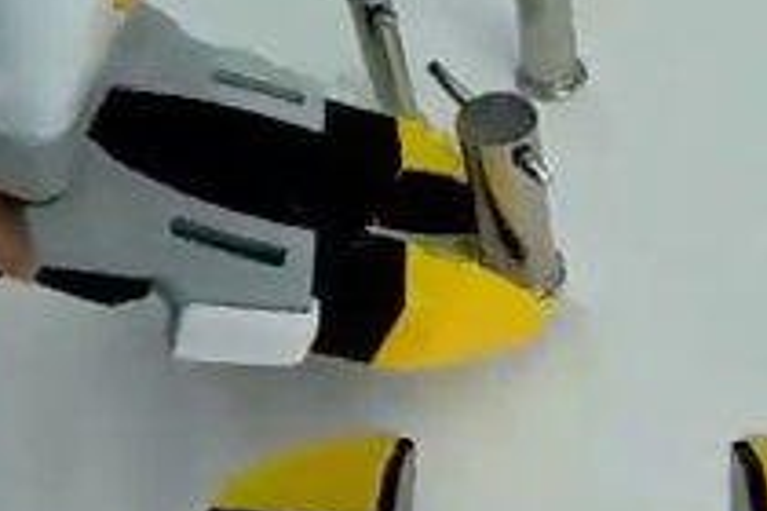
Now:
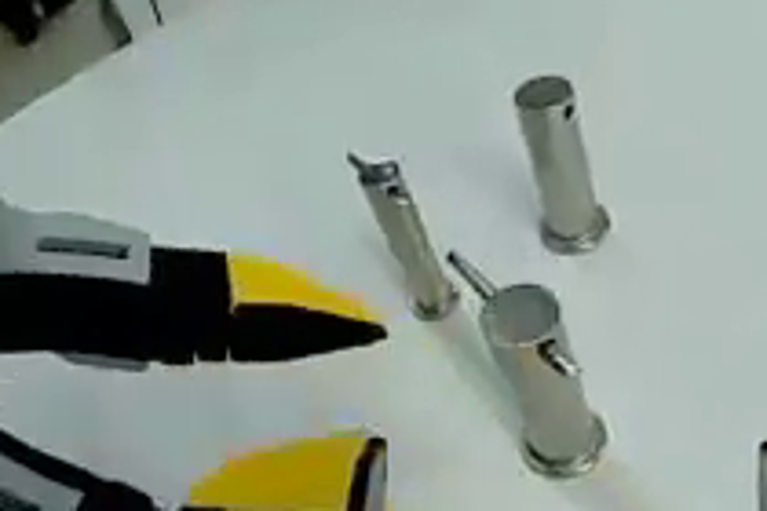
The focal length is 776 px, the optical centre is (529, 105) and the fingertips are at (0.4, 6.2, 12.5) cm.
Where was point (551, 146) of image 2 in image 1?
out of view
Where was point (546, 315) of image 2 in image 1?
[523, 122]
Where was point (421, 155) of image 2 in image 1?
out of view
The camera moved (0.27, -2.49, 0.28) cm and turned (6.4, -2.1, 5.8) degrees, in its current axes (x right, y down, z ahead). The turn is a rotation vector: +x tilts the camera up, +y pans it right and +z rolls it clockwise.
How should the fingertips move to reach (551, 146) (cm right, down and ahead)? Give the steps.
Match in image 1: out of view, so can't triangulate
Estimated depth ≈ 25.4 cm
Right of the camera = (x − centre x) × depth / focal length = (551 − 529) × 25.4 / 776 = 0.7 cm
Down from the camera = (y − centre y) × depth / focal length = (146 − 105) × 25.4 / 776 = 1.3 cm
From the fingertips = (right, down, depth) − fingertips = (0.7, 1.3, 25.4) − (0.4, 6.2, 12.5) = (0.3, -4.9, 12.9) cm
Between the fingers? no
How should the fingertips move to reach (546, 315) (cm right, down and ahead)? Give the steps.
Match in image 1: (523, 122)
Lens distortion: small
Without the rotation = (523, 122) rotated by (-6.4, 2.1, -5.8) degrees = (558, 208)
Shift in y = 208 − 315 = -107 px
Pixels from centre = 208 − 105 = 103 px
Depth = (focal length × move down − pixels from centre × move ahead) / shift = (776 × (-2.49) − 103 × 0.28) / (-107) = (-1932.24 − 28.84) / (-107) = -1961.08 / (-107) = 18.3 cm
Right of the camera = (x − centre x) × depth / focal length = (546 − 529) × 18.3 / 776 = 0.4 cm
Down from the camera = (y − centre y) × depth / focal length = (315 − 105) × 18.3 / 776 = 5.0 cm
From the fingertips = (right, down, depth) − fingertips = (0.4, 5.0, 18.3) − (0.4, 6.2, 12.5) = (0.0, -1.2, 5.8) cm
Between the fingers? no
